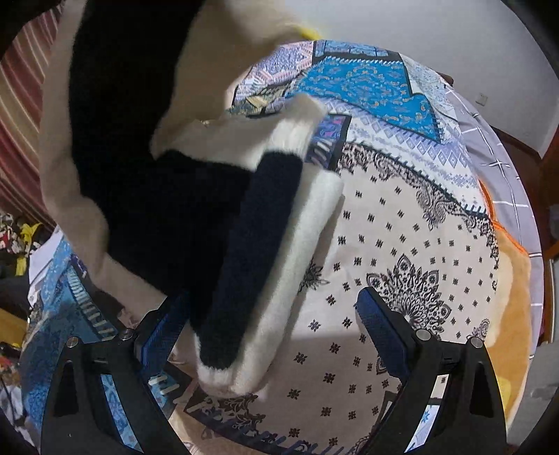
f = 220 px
pixel (x=163, y=356) distance from lens: 71 mm.
estimated 3D distance, pixel (x=190, y=203) to pixel (x=425, y=100): 389 mm.
estimated 3D distance, pixel (x=328, y=88) to pixel (x=419, y=260): 281 mm.
more distant of pixel (x=419, y=260) / pixel (x=328, y=88): Pixel (x=328, y=88).
